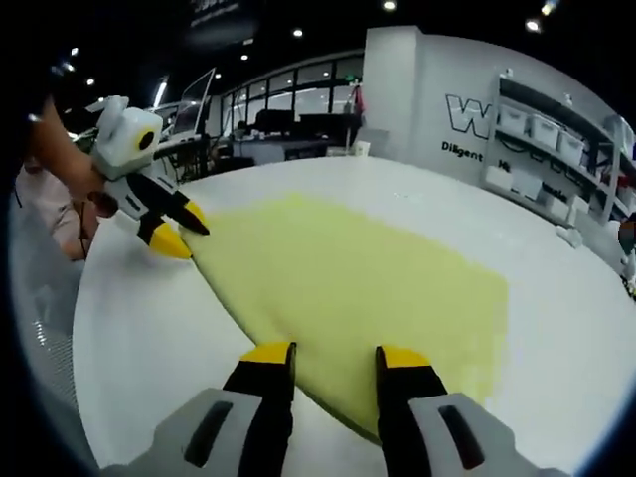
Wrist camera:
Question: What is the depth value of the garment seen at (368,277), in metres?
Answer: about 0.183 m

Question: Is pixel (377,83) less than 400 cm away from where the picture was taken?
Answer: yes

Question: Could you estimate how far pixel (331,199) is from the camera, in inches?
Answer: about 14.5 in

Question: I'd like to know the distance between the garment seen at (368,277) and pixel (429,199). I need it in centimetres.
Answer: about 35.7 cm

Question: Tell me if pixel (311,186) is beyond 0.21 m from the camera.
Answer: yes

